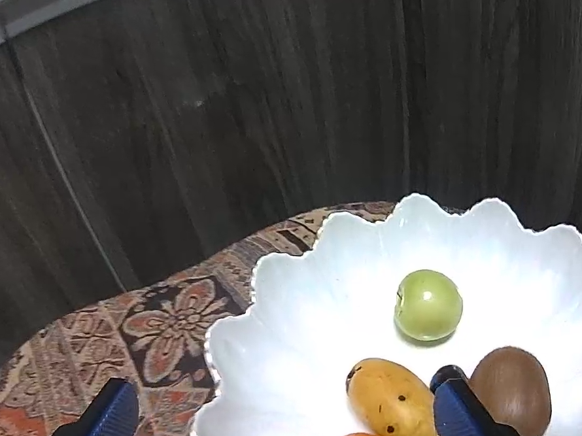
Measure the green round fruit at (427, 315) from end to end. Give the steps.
True span: about 4.9 cm
Edge pixels: (423, 343), (434, 270)
Apparent span = sqrt((434 - 423)^2 + (343 - 270)^2) = 74 px
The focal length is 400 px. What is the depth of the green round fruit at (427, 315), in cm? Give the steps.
Depth = focal length * true span / apparent span = 400 * 4.9 / 74 = 26.5 cm
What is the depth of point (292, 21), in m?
0.38
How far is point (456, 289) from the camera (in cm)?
25.2
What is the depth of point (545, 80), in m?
0.31
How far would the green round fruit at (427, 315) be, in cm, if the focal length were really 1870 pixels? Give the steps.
Depth = focal length * true span / apparent span = 1870 * 4.9 / 74 = 123.8 cm
